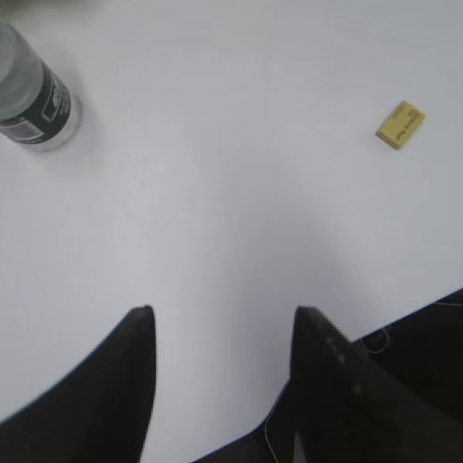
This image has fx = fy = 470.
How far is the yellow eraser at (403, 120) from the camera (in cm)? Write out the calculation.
Physical size ≈ 3.3 cm
Opposite edges: (387, 142), (414, 107)
Size in the image = √((414 - 387)² + (142 - 107)²) = 44 px
Distance = focal length · physical size / size in the image = 470 · 3.3 / 44 = 35.2 cm
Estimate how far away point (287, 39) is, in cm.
39.2
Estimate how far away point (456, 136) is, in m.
0.373
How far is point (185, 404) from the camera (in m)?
0.352
